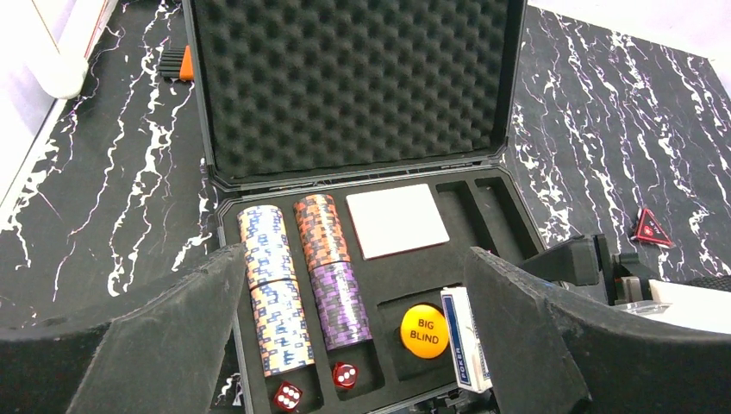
Operator: What depth would a depth sensor at the camera report for pixel [309, 213] (cm)?
Robot: 33.5 cm.
Operator: What depth would a depth sensor at the camera report for pixel [579, 91] (cm)?
Robot: 63.4 cm.
Operator: What depth would a depth sensor at the camera report for pixel [604, 337] (cm)?
Robot: 6.6 cm.
